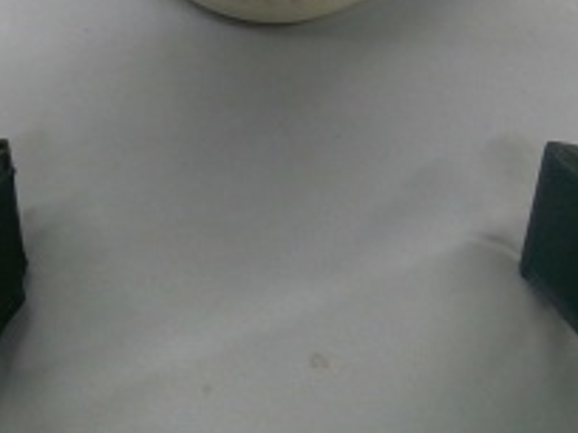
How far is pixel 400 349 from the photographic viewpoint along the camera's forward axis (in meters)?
0.097

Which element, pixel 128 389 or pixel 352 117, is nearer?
pixel 128 389

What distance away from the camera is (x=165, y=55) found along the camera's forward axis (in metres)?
0.113

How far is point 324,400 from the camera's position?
93 millimetres

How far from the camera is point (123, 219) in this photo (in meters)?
0.100

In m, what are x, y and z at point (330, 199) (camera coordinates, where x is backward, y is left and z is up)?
(-0.105, -0.007, 0.003)

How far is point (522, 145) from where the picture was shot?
11.2cm

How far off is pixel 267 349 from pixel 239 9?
0.062 metres

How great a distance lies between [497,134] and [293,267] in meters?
0.045

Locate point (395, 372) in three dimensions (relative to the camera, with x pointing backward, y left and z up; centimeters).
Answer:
(-9.5, -1.6, -2.3)

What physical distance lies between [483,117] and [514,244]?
2.4 centimetres

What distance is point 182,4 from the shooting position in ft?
0.386

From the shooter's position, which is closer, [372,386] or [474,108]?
[372,386]

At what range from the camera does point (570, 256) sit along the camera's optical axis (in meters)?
0.085

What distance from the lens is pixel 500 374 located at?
3.80 inches

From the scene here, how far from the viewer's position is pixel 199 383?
0.092 meters

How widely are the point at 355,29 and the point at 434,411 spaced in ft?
0.230

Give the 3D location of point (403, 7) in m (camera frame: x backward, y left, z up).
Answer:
(-0.122, -0.023, 0.042)

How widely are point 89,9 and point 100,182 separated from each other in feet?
0.124
